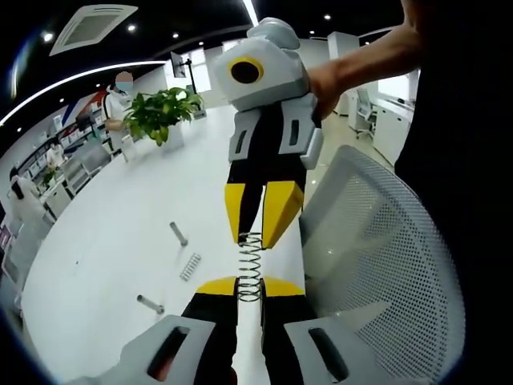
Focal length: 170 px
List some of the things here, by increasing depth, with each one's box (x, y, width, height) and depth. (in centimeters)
metal bolt: [137, 294, 28, 20], 19.2 cm
green potted plant: [123, 87, 79, 60], 56.1 cm
black monitor: [171, 52, 16, 26], 154.4 cm
gray mesh chair: [355, 88, 22, 51], 215.6 cm
white cabinet: [346, 91, 12, 39], 241.4 cm
white cabinet: [334, 93, 15, 23], 352.9 cm

